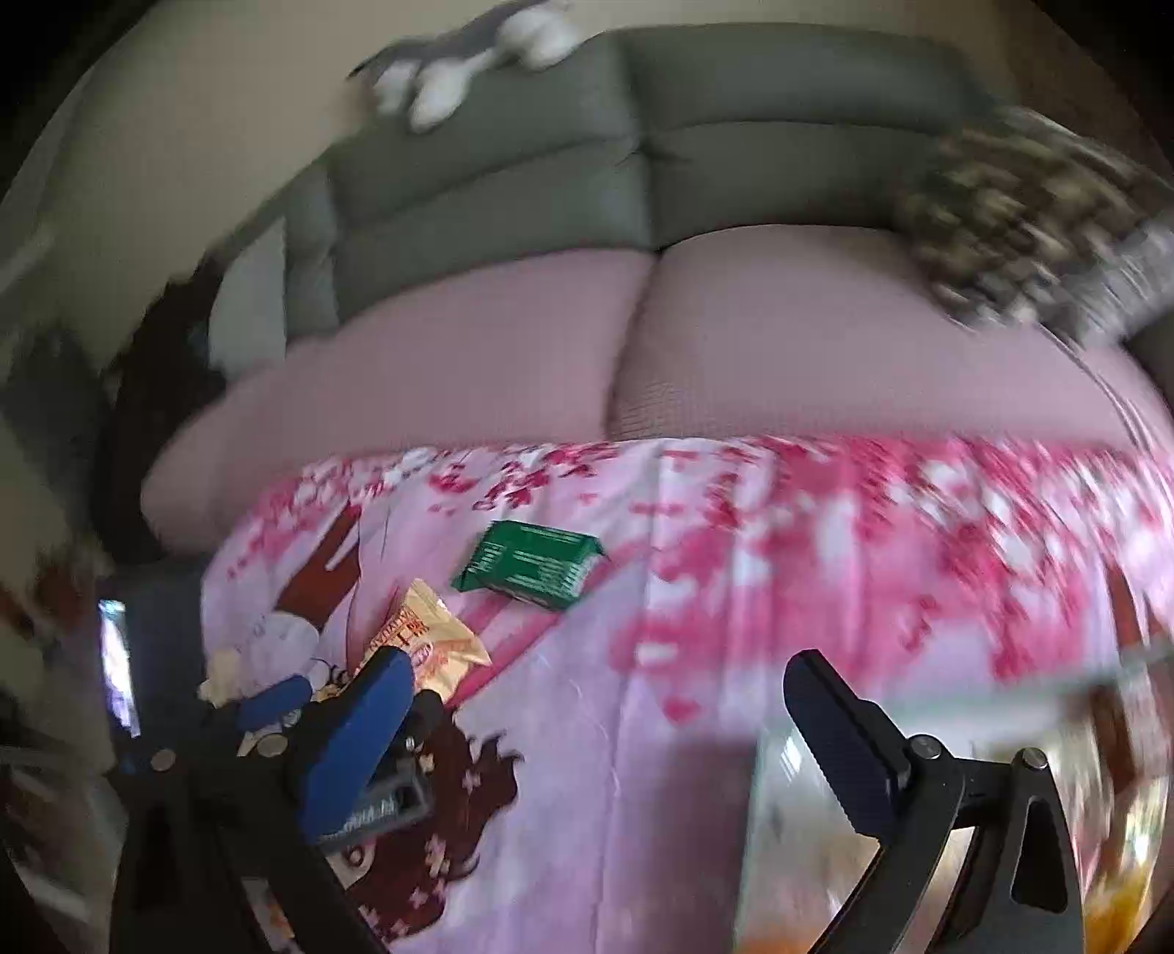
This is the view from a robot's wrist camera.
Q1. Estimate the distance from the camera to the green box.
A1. about 9.4 inches

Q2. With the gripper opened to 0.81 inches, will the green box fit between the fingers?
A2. no

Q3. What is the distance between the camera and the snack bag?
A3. about 8.4 inches

